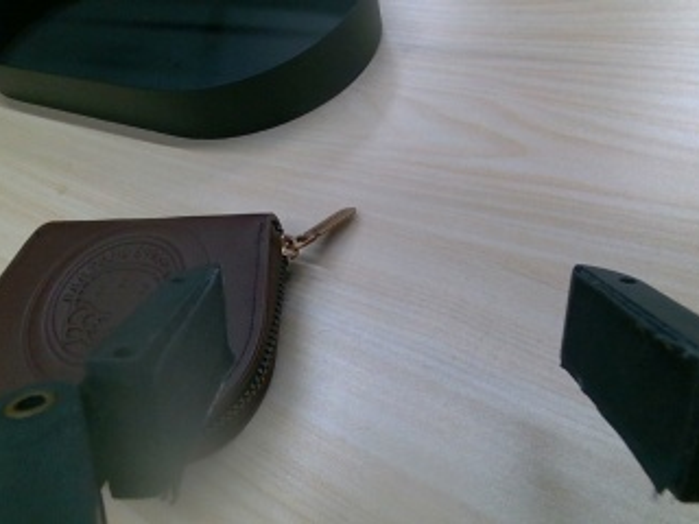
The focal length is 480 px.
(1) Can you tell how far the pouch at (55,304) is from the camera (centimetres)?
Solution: 15.9
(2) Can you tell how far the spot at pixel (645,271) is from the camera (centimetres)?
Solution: 15.4
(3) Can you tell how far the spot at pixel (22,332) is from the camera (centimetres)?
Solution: 15.4
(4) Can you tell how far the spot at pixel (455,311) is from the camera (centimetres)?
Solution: 15.9
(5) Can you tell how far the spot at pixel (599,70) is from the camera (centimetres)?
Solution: 21.0
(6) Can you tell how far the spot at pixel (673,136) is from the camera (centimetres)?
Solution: 18.2
